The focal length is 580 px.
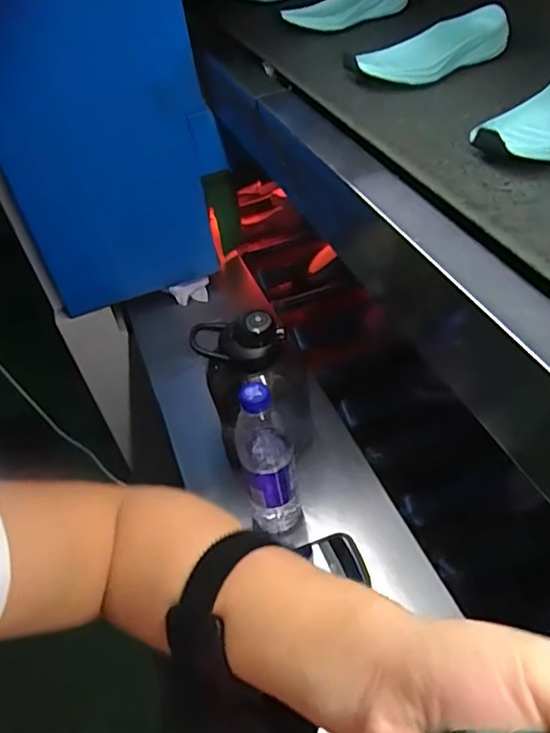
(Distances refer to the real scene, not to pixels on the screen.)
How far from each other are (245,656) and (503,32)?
0.692 metres

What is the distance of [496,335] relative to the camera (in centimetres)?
62.6

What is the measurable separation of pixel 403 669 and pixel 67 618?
7.04 inches

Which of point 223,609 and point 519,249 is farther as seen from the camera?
point 519,249

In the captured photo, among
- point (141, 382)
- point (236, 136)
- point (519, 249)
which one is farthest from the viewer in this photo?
point (141, 382)

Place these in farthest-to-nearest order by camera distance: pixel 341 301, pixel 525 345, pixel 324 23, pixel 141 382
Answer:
pixel 141 382 → pixel 341 301 → pixel 324 23 → pixel 525 345

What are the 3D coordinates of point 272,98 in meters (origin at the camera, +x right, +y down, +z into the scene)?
(-0.003, -0.313, 0.659)

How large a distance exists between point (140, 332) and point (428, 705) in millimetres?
991

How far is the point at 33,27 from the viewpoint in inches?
33.51

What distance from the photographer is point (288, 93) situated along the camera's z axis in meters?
0.643

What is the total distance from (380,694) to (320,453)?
0.600 meters

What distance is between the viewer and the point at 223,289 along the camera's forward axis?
1.134 meters

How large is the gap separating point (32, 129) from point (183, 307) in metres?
0.463

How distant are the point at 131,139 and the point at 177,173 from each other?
10.7 cm

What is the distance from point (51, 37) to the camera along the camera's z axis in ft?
2.790

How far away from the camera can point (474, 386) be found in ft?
2.177

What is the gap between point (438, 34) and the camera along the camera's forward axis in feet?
2.110

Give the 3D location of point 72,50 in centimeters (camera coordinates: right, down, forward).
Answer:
(-30.5, -47.7, 85.3)

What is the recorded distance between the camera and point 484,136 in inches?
18.33

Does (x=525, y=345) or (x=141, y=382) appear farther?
(x=141, y=382)

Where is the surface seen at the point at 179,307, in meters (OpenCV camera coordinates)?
(-0.177, -0.113, 1.079)

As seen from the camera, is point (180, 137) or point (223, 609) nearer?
point (223, 609)

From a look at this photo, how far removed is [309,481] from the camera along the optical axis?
794 mm
